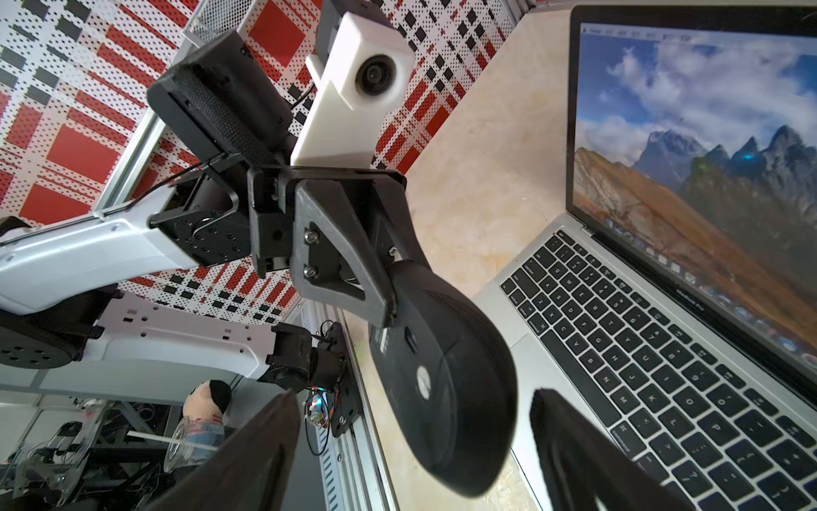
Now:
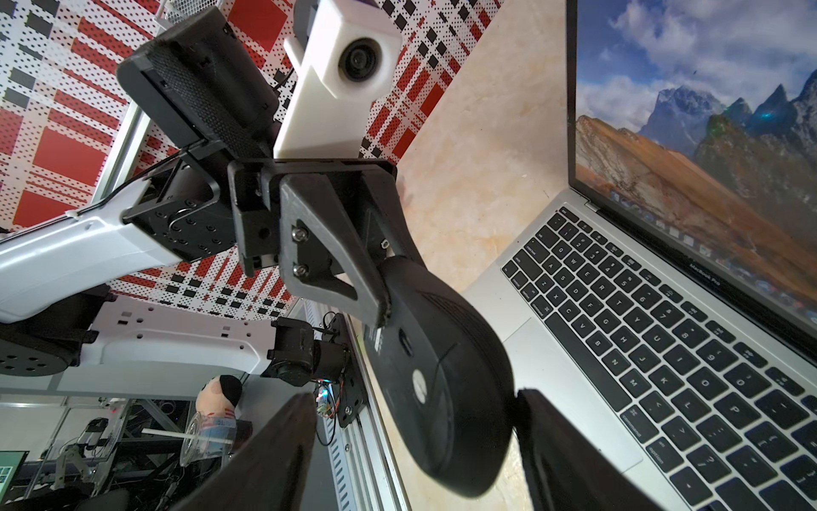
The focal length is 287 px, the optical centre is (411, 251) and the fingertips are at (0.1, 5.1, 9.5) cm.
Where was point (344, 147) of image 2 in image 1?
[357, 157]
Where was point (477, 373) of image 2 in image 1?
[481, 367]
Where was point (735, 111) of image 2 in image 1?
[715, 155]
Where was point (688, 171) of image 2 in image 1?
[675, 204]
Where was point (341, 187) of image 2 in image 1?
[353, 194]
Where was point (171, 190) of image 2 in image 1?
[197, 200]
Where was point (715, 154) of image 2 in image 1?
[699, 192]
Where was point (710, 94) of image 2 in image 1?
[694, 139]
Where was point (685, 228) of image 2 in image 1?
[672, 256]
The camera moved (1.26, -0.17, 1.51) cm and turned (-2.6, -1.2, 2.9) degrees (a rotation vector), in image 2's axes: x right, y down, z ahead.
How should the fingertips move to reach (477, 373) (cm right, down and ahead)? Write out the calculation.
Same point in image 1: (481, 367)
Lens distortion: small
Corrected for the turn = (481, 367) rotated by (2.6, 1.2, -2.9) degrees = (492, 349)
Parallax in y = 349 - 373 = -24 px
Pixels from centre = 349 - 251 = 98 px
Depth = (focal length * move down - pixels from centre * move ahead) / parallax = (287 * (-0.17) - 98 * 1.51) / (-24) = (-48.79 - 147.98) / (-24) = -196.77 / (-24) = 8.2 cm
Right of the camera ≈ 1.9 cm
Down from the camera ≈ 3.3 cm
Offset = (right, down, depth) - fingertips = (1.9, 3.3, 8.2) - (0.1, 5.1, 9.5) = (1.8, -1.8, -1.3) cm
Is that point where the fingertips would close? no
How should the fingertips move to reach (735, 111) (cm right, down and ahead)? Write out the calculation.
Same point in image 1: (715, 155)
Lens distortion: small, but non-square pixels can throw off triangulation
Depth by eye ≈ 16.1 cm
Right of the camera ≈ 18.3 cm
Down from the camera ≈ -7.4 cm
Offset = (right, down, depth) - fingertips = (18.3, -7.4, 16.1) - (0.1, 5.1, 9.5) = (18.2, -12.5, 6.6) cm
Is that point where the fingertips would close? no
